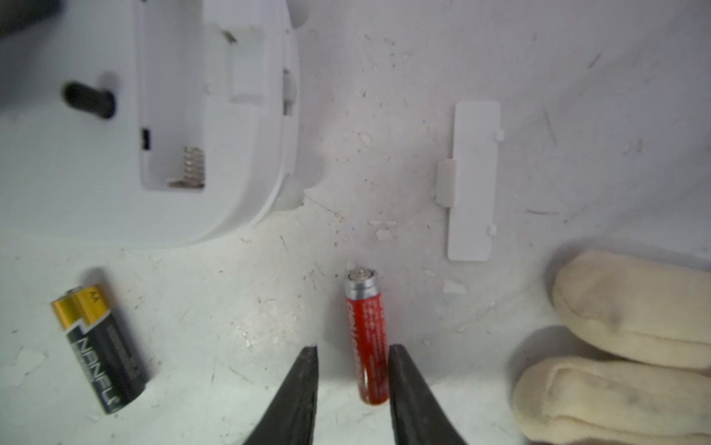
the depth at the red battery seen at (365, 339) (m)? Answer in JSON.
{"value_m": 0.094}
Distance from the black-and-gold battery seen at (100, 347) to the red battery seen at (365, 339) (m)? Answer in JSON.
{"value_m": 0.108}
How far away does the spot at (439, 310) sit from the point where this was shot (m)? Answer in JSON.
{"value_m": 0.105}
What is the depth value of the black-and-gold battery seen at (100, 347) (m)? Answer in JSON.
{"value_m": 0.101}
